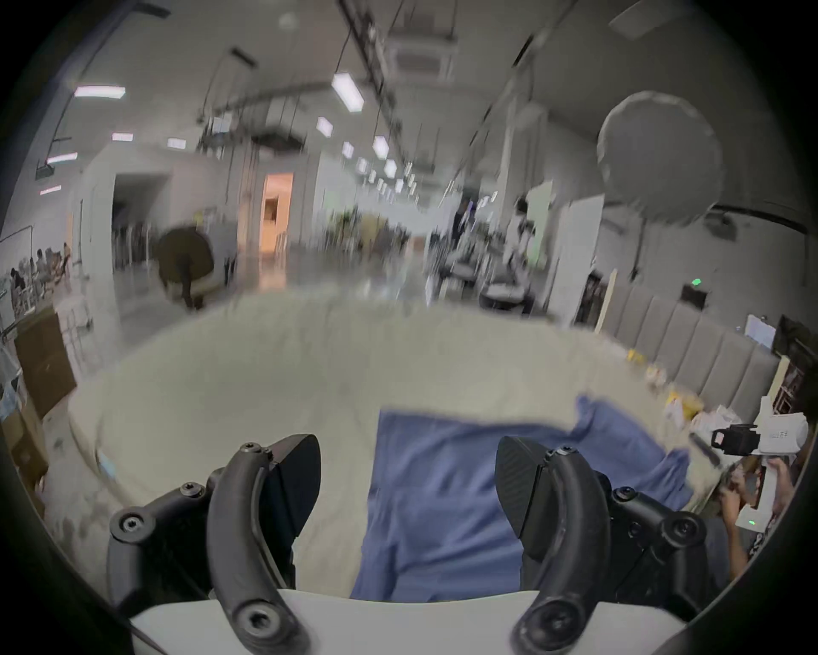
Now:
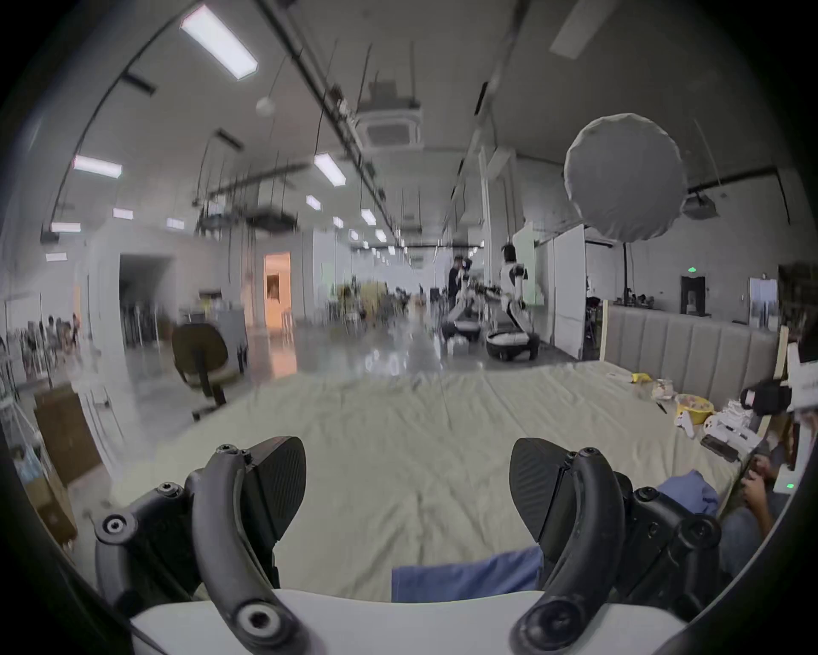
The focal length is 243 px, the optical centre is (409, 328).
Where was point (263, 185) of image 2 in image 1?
[274, 104]
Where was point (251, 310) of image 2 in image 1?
[245, 230]
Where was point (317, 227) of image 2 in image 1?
[325, 150]
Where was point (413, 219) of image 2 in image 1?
[427, 157]
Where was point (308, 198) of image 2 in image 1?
[320, 121]
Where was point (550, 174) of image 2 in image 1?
[577, 142]
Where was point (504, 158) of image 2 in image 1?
[535, 114]
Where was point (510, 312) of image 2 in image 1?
[511, 265]
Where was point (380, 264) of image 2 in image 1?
[384, 201]
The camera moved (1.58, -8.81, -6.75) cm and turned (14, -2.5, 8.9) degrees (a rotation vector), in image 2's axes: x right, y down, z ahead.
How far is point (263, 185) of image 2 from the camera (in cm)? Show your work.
In image 1: (274, 104)
Lens distortion: too large to triangulate
Depth ≈ 581.8 cm
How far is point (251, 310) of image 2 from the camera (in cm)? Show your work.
In image 1: (245, 230)
Lens distortion: too large to triangulate
Depth ≈ 656.5 cm
